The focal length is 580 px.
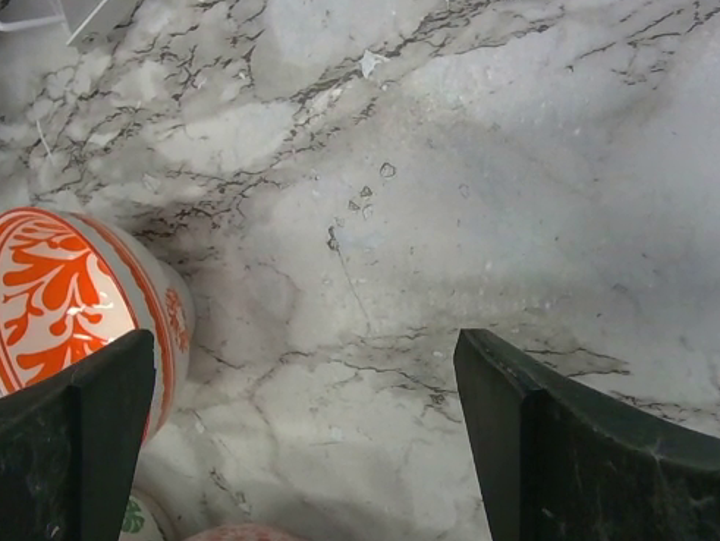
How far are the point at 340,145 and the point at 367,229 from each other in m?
0.032

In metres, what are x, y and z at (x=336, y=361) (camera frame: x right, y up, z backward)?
(-0.010, -0.037, -0.236)

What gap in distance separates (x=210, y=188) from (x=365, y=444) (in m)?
0.127

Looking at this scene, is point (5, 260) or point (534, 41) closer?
point (534, 41)

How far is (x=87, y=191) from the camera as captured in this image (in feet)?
0.935

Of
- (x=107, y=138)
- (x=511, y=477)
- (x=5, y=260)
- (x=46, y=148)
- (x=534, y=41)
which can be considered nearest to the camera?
(x=511, y=477)

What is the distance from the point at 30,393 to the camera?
0.321ft

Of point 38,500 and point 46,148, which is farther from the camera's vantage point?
point 46,148

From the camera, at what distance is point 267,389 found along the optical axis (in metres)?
0.259

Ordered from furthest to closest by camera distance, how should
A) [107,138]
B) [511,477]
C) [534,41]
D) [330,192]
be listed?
[107,138]
[330,192]
[534,41]
[511,477]

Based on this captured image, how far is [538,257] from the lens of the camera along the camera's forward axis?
18.8 cm

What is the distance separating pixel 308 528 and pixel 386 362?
10.1 centimetres

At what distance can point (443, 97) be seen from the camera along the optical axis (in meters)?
0.190

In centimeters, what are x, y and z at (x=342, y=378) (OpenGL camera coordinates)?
(-0.7, -4.4, -23.7)

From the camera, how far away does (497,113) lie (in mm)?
183

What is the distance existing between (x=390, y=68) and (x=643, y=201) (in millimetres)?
90

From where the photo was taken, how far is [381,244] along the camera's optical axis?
8.41 inches

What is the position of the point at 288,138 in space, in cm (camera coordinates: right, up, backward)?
(-2.8, 5.1, -22.2)

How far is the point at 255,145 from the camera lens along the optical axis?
230mm

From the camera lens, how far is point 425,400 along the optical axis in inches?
8.69

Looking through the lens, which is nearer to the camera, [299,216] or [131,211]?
[299,216]

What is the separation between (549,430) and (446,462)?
0.140 metres

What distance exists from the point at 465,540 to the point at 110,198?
222mm
